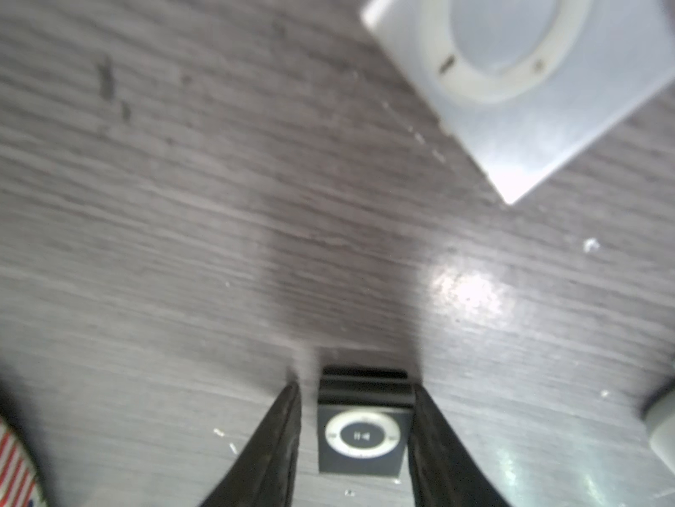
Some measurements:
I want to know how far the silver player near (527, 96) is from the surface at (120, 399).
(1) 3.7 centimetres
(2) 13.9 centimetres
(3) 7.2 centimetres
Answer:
(2)
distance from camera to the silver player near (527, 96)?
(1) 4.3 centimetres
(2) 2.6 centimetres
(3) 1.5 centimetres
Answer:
(1)
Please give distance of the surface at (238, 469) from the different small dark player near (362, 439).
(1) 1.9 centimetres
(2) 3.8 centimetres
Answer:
(2)
